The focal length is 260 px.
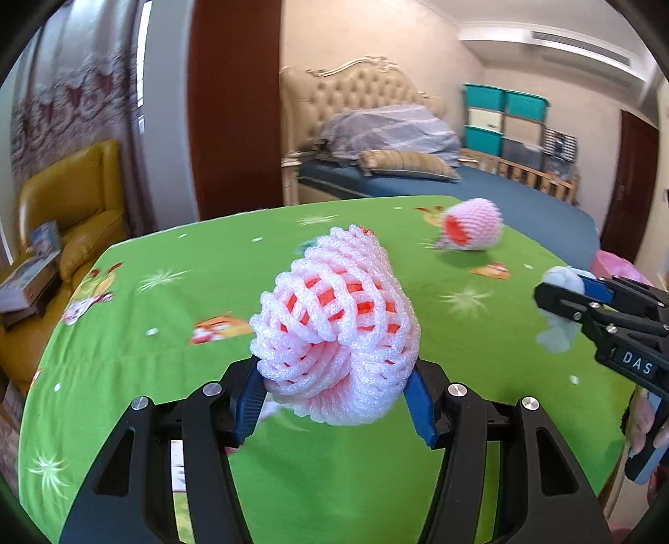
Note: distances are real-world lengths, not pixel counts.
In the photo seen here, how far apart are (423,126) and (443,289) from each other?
77.55 inches

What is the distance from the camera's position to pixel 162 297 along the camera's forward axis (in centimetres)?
24.9

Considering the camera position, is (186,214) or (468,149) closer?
(186,214)

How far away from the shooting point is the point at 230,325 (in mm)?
220

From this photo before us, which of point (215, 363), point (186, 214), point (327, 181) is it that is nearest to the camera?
point (215, 363)

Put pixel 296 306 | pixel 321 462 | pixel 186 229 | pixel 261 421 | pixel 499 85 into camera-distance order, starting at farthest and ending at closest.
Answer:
pixel 499 85, pixel 186 229, pixel 261 421, pixel 321 462, pixel 296 306

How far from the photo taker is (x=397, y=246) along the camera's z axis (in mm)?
350

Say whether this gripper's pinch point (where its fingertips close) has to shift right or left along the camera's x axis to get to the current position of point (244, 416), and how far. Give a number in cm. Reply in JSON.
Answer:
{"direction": "left", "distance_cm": 2.8}

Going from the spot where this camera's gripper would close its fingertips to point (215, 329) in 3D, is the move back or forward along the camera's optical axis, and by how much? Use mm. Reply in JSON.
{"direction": "forward", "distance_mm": 84}

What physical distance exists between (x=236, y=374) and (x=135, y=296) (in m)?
0.27

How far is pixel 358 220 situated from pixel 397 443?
0.35 metres

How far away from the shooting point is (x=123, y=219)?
3.209 ft

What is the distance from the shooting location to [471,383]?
0.17m

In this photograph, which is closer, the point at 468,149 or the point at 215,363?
the point at 215,363

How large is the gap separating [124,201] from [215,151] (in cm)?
113.1

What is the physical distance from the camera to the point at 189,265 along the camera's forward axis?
306mm

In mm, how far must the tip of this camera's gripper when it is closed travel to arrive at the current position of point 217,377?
109

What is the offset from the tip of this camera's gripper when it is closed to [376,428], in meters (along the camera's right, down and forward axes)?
(0.026, 0.063, 0.014)

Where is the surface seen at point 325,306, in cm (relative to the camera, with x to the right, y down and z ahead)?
(-0.4, 0.9, 8.0)

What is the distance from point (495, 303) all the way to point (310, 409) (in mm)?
240

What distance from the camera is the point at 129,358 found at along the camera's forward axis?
0.17 m

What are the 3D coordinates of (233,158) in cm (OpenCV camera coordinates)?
(-28.8, -32.7, 61.9)

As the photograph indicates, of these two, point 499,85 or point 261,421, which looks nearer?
point 261,421

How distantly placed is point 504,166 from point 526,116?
2.557 ft

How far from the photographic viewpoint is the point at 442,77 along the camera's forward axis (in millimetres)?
2325

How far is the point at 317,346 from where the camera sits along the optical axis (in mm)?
89

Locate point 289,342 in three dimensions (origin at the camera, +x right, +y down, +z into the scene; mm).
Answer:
(-16, 22, 83)
